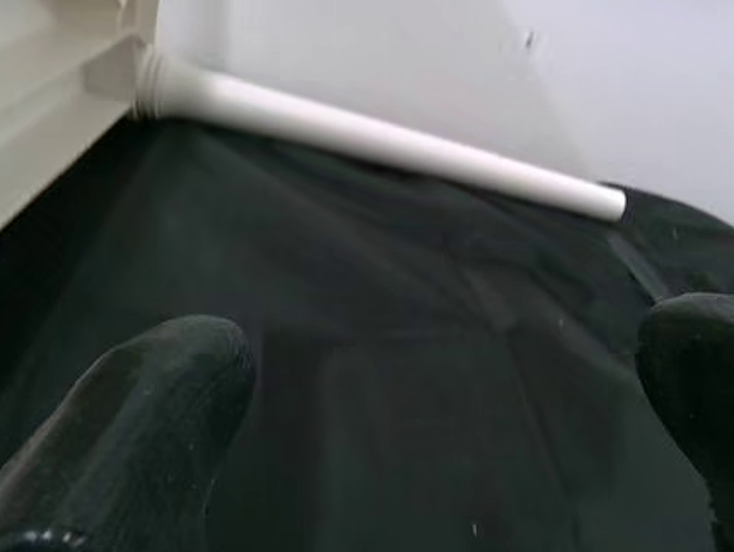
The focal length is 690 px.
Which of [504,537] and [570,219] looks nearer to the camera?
[504,537]

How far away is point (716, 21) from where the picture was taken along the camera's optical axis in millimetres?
528

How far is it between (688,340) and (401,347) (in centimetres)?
22.8

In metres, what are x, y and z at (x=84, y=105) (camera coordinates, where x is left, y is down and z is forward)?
(0.185, -0.112, 0.457)

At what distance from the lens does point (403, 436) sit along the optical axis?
26.3cm

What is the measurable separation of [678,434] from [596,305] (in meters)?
0.31

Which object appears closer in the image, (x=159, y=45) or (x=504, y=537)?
(x=504, y=537)

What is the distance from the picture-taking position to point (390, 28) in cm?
52.8

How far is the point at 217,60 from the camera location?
1.757 feet

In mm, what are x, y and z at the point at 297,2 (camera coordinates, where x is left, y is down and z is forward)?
(51, -206, 518)

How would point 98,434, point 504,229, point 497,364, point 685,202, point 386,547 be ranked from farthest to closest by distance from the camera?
1. point 685,202
2. point 504,229
3. point 497,364
4. point 386,547
5. point 98,434

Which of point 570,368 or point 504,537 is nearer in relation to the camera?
point 504,537

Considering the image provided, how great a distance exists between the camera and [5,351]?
0.26 m

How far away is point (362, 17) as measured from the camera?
1.720 feet

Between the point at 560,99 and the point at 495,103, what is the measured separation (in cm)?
5.3

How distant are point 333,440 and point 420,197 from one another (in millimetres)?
260

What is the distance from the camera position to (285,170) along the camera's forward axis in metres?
0.47

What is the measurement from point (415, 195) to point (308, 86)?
0.14 m

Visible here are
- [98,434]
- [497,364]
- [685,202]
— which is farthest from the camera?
[685,202]

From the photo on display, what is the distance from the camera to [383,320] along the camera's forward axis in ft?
1.08

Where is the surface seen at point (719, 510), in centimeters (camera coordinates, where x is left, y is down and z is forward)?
(-4.1, 2.7, 8.0)

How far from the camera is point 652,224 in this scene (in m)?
0.54

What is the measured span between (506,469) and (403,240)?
0.600 ft
